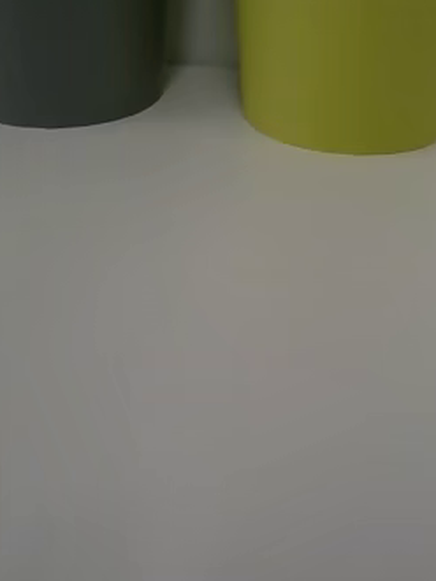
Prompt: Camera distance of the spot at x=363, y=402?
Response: About 274 millimeters

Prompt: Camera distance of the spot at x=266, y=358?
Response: About 295 millimeters

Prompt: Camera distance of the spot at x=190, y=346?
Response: About 301 millimeters

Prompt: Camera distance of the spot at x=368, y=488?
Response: About 240 millimeters

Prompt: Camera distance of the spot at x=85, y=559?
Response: About 217 millimeters

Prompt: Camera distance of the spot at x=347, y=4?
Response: About 406 millimeters

